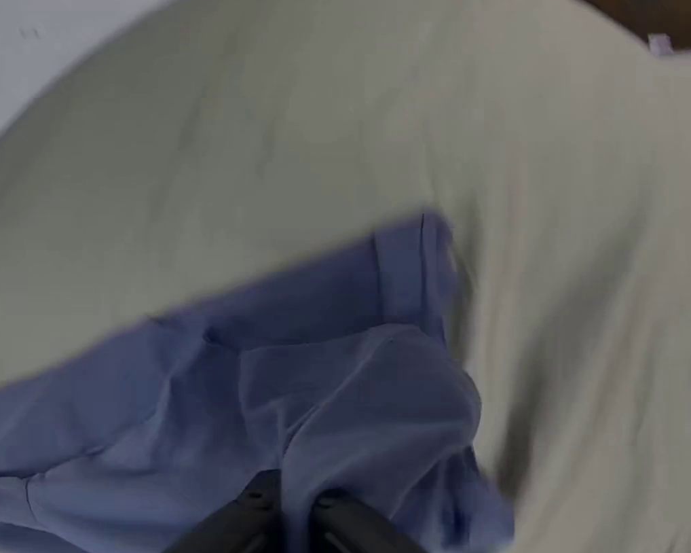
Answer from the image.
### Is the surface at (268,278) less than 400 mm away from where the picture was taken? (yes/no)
Yes.

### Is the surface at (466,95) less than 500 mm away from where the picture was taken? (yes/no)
Yes.

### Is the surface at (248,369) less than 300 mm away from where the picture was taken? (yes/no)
Yes.

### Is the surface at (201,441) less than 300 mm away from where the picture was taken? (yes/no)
Yes.

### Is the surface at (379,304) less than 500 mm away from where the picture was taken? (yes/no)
Yes.

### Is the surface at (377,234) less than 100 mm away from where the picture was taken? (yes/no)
No.

